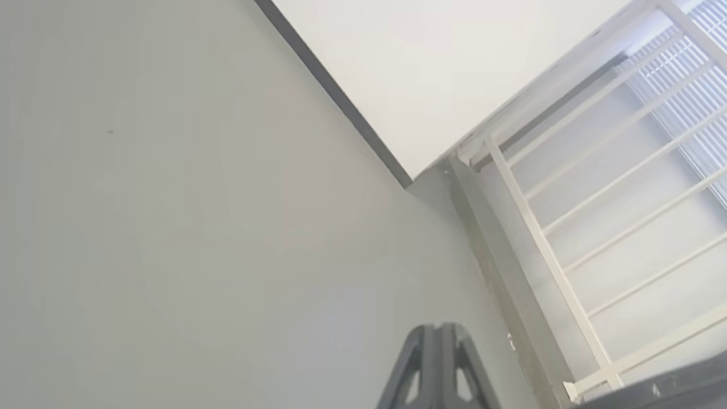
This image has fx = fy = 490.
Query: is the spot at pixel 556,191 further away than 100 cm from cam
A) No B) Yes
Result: B
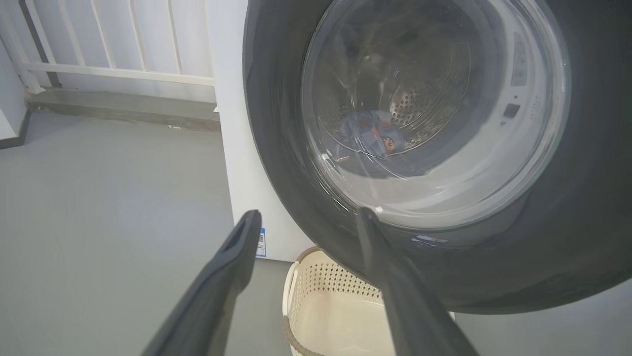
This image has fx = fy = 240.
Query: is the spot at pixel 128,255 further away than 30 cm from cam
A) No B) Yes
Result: B
